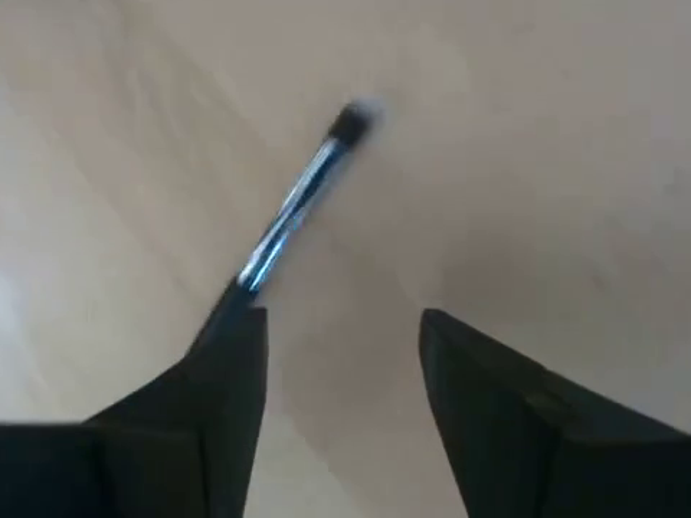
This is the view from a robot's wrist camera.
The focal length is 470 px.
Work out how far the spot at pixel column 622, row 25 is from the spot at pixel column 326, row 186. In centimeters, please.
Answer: 6.7 cm
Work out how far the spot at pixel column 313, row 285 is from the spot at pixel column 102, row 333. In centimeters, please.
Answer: 6.5 cm
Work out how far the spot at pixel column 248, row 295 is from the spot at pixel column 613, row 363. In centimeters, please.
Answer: 8.4 cm
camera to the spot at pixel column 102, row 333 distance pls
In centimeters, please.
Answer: 13.0 cm
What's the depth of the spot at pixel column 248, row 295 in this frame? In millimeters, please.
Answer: 118 mm
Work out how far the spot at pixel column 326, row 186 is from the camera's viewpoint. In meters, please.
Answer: 0.112 m
